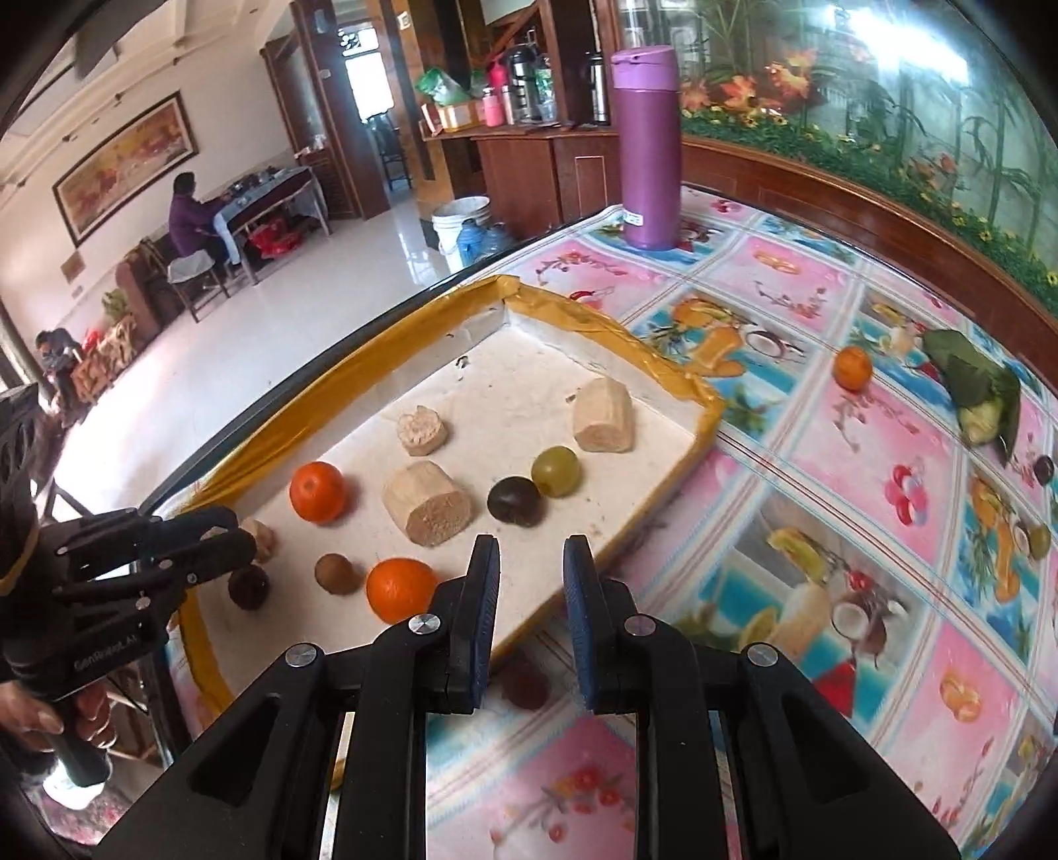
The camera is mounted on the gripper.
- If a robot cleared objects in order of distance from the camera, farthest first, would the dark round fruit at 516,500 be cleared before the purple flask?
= no
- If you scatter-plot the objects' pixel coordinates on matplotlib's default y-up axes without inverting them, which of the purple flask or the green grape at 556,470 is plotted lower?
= the purple flask
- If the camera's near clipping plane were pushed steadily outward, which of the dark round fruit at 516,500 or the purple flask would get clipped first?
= the dark round fruit
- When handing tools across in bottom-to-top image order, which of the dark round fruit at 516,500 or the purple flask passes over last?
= the purple flask
